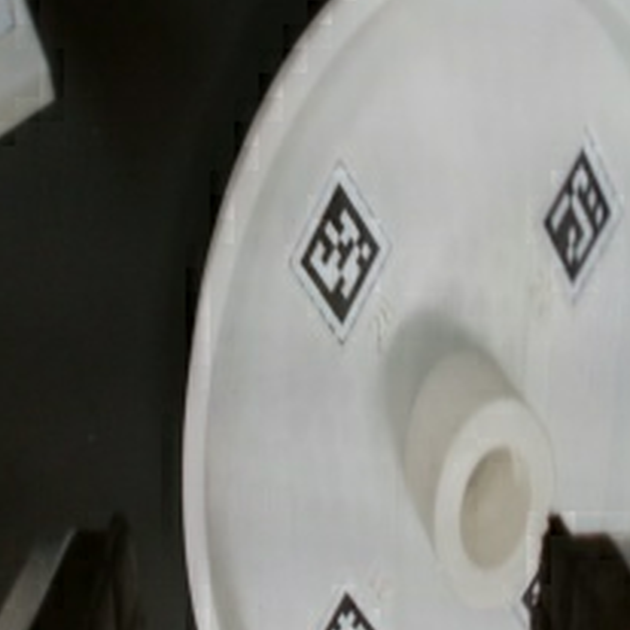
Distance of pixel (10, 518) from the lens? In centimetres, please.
16.2
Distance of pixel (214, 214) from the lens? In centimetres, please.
16.0
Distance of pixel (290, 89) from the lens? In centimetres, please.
14.2
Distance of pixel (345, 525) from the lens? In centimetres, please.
18.3
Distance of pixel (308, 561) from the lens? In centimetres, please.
18.2
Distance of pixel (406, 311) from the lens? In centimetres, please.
17.3
